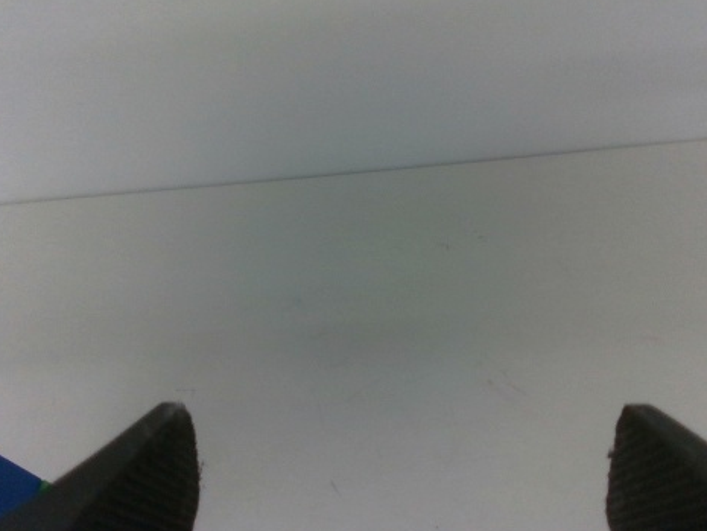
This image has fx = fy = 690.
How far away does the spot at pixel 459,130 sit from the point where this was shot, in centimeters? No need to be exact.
Around 60 centimeters.
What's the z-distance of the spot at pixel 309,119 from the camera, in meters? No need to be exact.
Around 0.60 meters.
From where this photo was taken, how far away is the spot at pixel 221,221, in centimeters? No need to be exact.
Around 64 centimeters.
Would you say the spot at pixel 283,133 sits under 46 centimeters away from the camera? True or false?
False.
